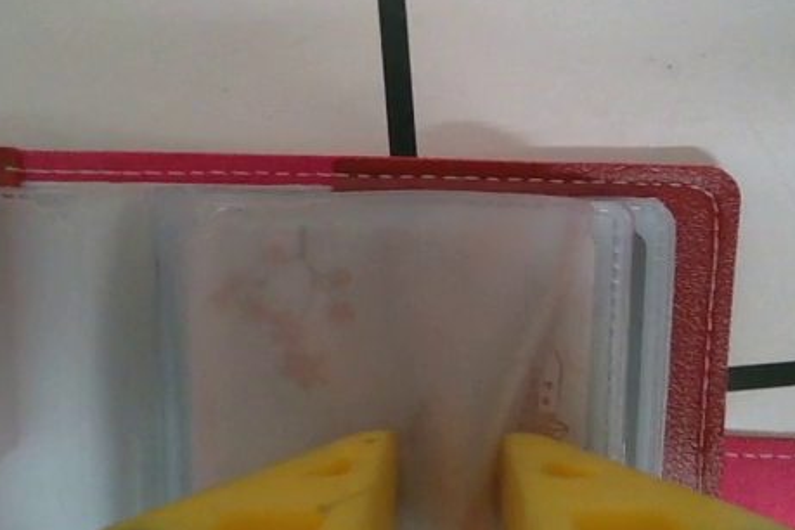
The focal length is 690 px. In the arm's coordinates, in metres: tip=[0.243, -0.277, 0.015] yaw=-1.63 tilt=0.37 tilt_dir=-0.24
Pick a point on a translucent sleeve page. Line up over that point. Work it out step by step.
Translucent sleeve page: pixel (442, 366)
Going straight down, the gripper lands at: (448, 464)
Offset right in the picture ≈ -0.002 m
Offset up in the picture ≈ 0.014 m
Picture right, in the arm's axes = (cos(yaw), sin(yaw)) = (cos(-1.63), sin(-1.63)) = (-0.059, -0.998)
Picture up, in the arm's axes = (-sin(yaw), cos(yaw)) = (0.998, -0.059)
Move = offset right × picture right + offset up × picture up = -0.002 × (-0.059, -0.998) + 0.014 × (0.998, -0.059) = (0.014, 0.001) m
Goal = tip + move = (0.243, -0.277) + (0.014, 0.001) = (0.257, -0.276) m
Length of the move = √(0.014² + 0.001²) = 0.014 m
Already lined up (within 0.02 m)? 0.014 < 0.02, so yes
